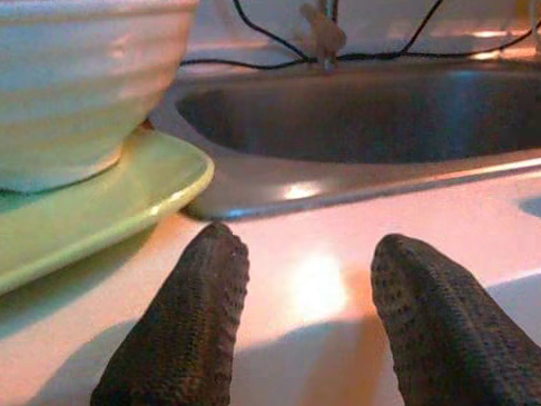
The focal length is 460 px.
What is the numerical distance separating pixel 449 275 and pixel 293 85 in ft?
1.661

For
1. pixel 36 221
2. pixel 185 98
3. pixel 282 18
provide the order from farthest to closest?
pixel 282 18
pixel 185 98
pixel 36 221

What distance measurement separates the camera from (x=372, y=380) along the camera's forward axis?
0.424 ft

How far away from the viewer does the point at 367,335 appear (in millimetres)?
124

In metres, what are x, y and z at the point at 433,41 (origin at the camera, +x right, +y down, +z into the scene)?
(0.253, -0.250, 0.698)

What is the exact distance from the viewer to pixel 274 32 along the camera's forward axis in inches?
23.70

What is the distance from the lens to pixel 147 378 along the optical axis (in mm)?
60

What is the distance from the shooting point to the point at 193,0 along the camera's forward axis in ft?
0.586

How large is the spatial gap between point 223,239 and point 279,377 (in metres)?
0.045

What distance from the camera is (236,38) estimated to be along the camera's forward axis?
0.598m

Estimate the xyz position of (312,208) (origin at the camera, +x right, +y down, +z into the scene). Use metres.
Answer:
(0.017, 0.002, 0.186)

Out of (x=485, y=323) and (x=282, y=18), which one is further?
(x=282, y=18)

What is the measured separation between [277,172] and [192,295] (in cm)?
14.8

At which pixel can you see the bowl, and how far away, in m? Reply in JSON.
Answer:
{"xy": [40, 82], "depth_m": 0.147}

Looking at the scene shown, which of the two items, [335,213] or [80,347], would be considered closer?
[80,347]

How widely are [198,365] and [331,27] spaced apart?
56.0cm

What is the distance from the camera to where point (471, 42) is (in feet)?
2.357

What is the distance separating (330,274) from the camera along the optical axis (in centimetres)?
14.1
